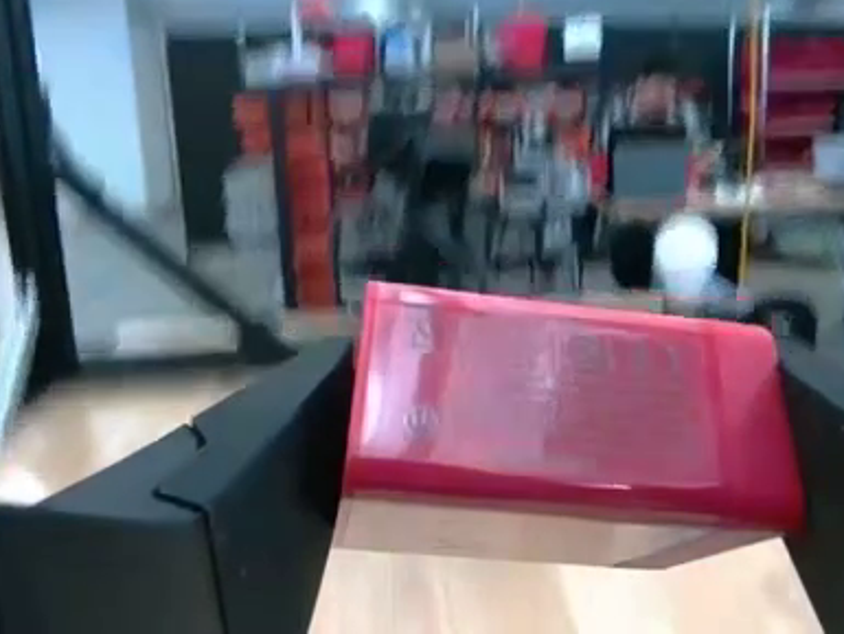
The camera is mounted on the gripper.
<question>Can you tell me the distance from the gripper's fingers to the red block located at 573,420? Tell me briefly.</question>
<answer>approx 2.2 cm</answer>
